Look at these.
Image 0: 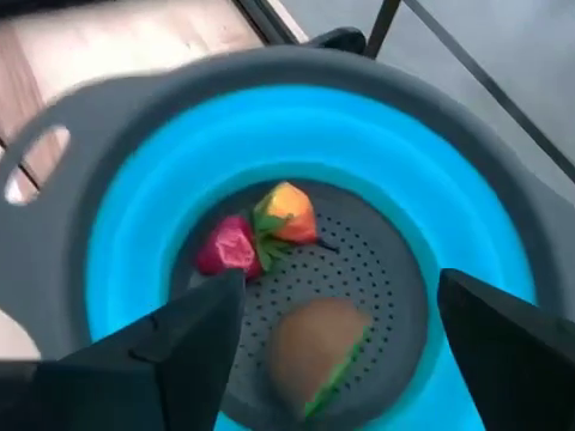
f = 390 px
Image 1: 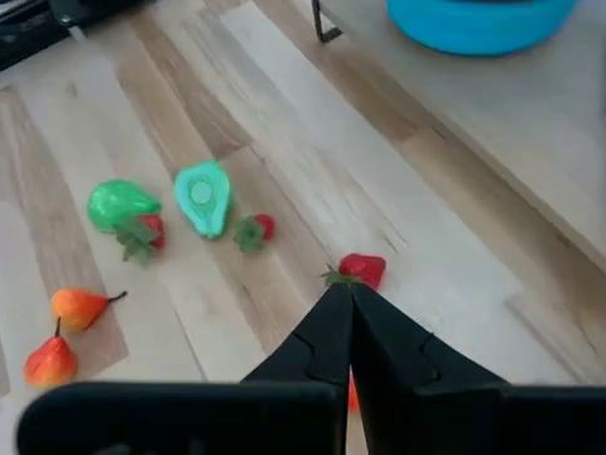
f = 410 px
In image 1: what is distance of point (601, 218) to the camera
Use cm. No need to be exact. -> Maybe 25 cm.
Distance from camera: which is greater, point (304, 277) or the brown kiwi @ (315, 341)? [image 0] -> Farther: point (304, 277)
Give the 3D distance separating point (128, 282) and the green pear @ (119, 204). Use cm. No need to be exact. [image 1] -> Roughly 7 cm in a straight line.
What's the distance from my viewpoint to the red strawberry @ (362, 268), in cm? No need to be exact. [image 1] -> Somewhere near 28 cm.
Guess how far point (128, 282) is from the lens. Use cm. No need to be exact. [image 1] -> Around 34 cm.
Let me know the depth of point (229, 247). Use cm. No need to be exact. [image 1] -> It's about 34 cm away.
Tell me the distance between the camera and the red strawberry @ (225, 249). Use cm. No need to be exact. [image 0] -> 19 cm from the camera.
